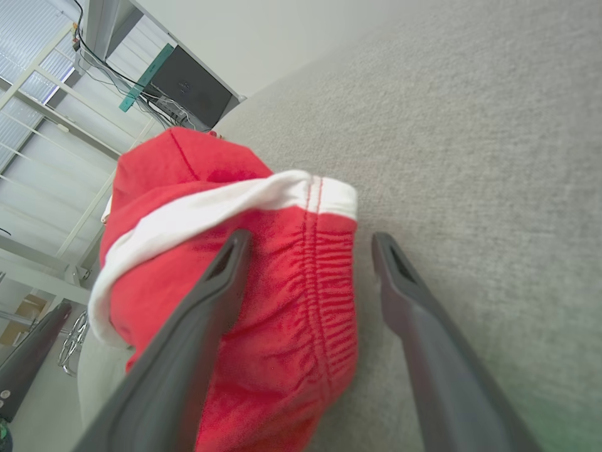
(1) Quick sanity check: the surface at (442, 68) more than 0.06 meters out from the camera? True or false?
Solution: true
(2) Is it more than 0.4 meters from the camera to the surface at (369, 91)? True or false?
Solution: false
(3) What distance separates the surface at (390, 289) from the camera?
Solution: about 0.082 meters
(4) From the camera's point of view, is the surface at (377, 187) or the surface at (365, 398) farther away?
Solution: the surface at (377, 187)
(5) Estimate how far from the lens the surface at (508, 180) is.
Solution: about 0.100 meters
(6) Report the point-to-point distance between the surface at (377, 187) and the surface at (383, 360).
Solution: about 0.076 meters
